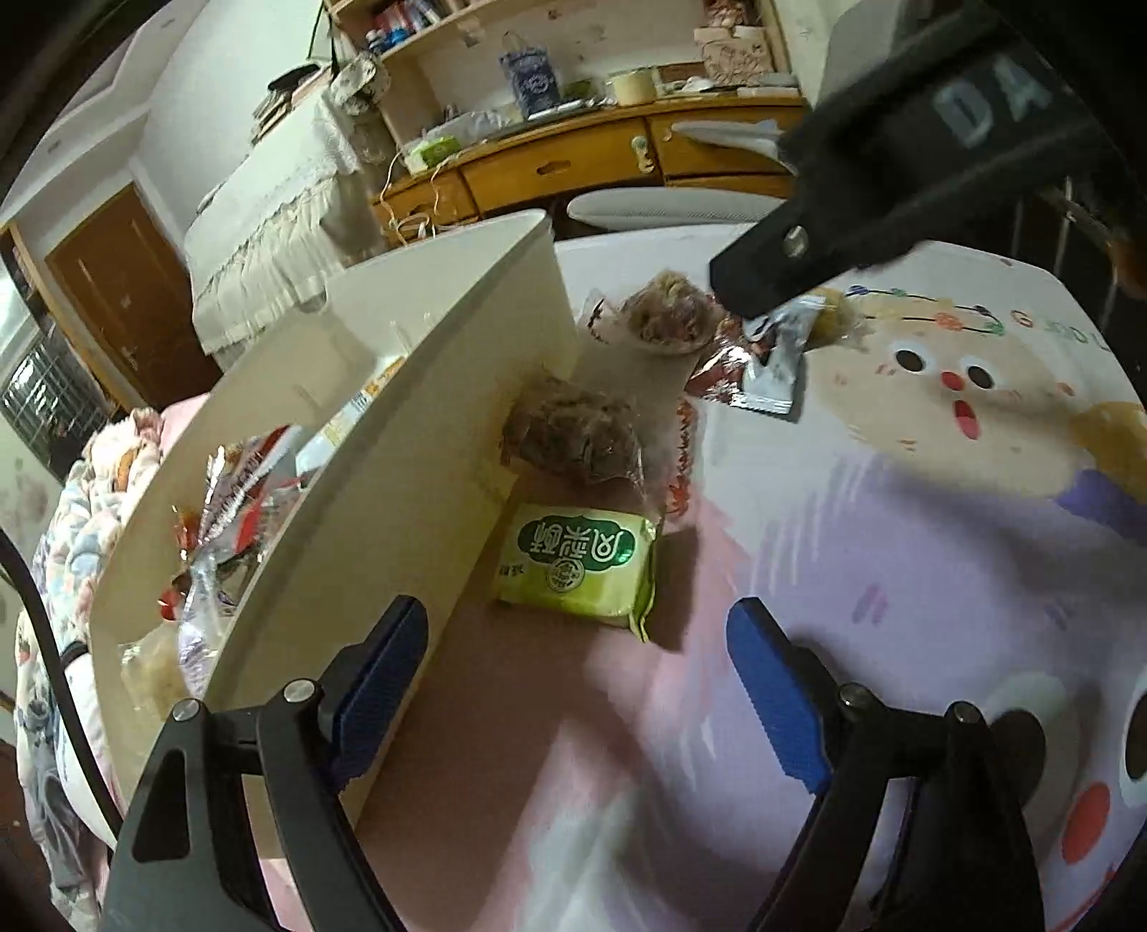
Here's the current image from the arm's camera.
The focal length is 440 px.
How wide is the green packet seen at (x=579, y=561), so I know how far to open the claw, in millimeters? 37mm
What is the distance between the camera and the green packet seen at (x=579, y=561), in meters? 0.146m
